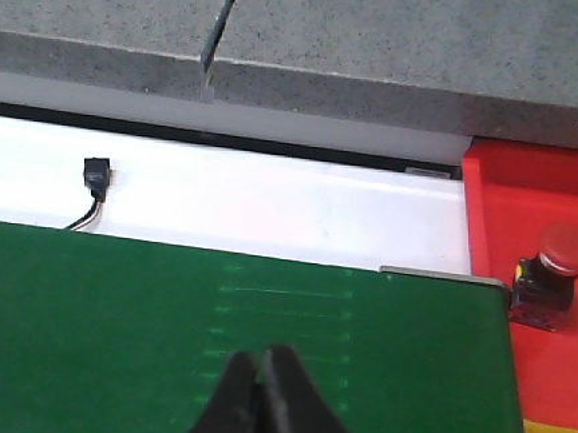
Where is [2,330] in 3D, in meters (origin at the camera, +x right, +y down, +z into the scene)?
(-0.159, 0.064, 0.360)

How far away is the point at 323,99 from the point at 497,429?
283 millimetres

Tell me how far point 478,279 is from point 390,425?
0.12 m

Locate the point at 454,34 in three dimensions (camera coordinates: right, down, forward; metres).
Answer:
(0.137, -0.152, 0.559)

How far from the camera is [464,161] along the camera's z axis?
55.0 cm

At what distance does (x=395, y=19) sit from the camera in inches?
22.42

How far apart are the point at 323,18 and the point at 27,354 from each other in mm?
364

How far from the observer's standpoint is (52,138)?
576 millimetres

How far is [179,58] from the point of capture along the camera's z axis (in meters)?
0.51

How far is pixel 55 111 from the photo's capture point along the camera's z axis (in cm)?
59.0

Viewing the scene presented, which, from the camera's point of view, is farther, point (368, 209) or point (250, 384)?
point (368, 209)

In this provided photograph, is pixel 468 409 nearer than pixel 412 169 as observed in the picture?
Yes

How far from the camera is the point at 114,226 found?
1.679 ft

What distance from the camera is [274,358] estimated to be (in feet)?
0.35

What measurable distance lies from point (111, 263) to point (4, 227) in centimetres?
7.5

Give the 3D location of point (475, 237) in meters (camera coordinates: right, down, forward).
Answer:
(0.136, 0.015, 0.491)

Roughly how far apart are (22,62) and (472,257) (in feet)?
1.27

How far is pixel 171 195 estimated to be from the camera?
21.22 inches

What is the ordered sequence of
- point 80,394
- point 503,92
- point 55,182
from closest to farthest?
point 80,394, point 503,92, point 55,182

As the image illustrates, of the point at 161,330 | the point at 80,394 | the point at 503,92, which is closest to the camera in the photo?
the point at 80,394

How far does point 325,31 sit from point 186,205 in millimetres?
184

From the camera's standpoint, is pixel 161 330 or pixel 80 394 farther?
pixel 161 330

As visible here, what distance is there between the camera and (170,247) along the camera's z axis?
40.8 centimetres
